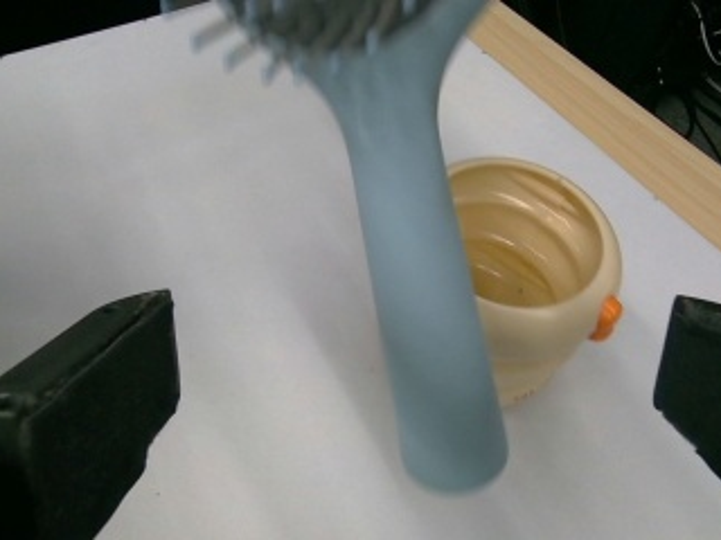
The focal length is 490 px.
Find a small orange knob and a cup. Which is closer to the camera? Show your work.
Small orange knob: at (611, 311), depth ≈ 19.8 cm
Cup: at (541, 246), depth ≈ 25.5 cm
Compare the depths: 19.8 < 25.5
Closer: small orange knob
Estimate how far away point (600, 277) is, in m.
0.20
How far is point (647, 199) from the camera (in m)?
0.35
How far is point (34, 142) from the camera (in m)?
0.38
